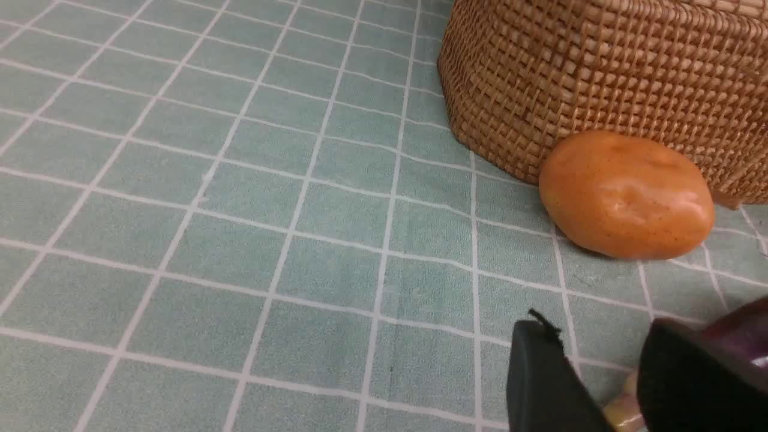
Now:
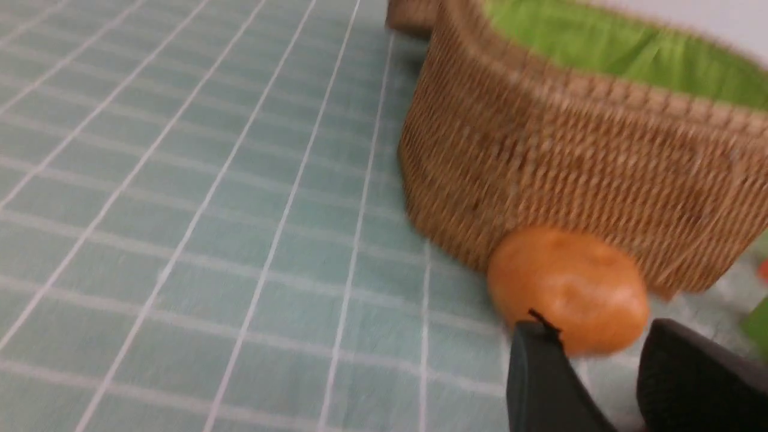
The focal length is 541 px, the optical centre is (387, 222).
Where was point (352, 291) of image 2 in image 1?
[397, 196]
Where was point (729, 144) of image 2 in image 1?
out of view
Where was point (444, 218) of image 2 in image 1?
[490, 125]
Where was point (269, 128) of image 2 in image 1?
[303, 41]
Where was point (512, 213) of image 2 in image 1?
[566, 120]
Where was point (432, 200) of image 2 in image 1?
[478, 107]
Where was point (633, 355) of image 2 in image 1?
[694, 262]
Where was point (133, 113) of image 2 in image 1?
[165, 24]
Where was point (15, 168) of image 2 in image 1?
[53, 76]
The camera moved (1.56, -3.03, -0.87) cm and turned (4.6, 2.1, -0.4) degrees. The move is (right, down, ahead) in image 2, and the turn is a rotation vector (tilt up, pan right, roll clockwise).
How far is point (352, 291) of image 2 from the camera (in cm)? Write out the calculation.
Same point in image 1: (397, 196)
Lens distortion: small
Without the rotation = (397, 196) rotated by (-4.6, -2.1, 0.4) degrees = (377, 239)
Shift in y = 239 − 291 = -52 px
Pixels from centre = 239 − 222 = 17 px
Depth = (focal length × move down − pixels from centre × move ahead) ÷ shift = (541 × (-3.03) − 17 × (-0.87)) ÷ (-52) = (-1639.23 − (-14.79)) ÷ (-52) = -1624.44 ÷ (-52) = 31.2 cm
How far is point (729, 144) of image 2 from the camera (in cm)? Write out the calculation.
Same point in image 1: out of view, so can't triangulate
Estimated depth ≈ 32.0 cm
